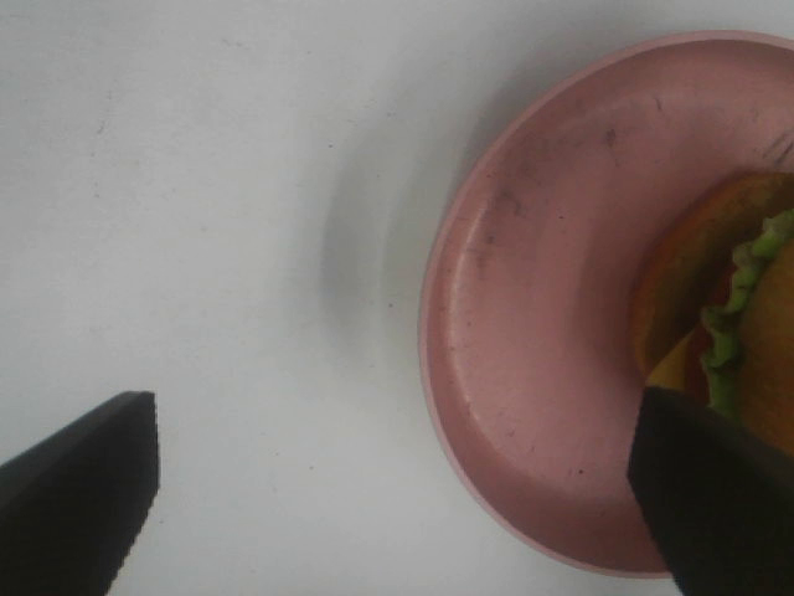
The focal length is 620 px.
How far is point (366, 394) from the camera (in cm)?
25.2
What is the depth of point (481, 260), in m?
0.243
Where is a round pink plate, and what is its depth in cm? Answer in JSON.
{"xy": [534, 337], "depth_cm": 25.2}
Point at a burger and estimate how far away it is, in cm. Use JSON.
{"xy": [744, 312], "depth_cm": 18.8}
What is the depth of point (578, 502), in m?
0.260
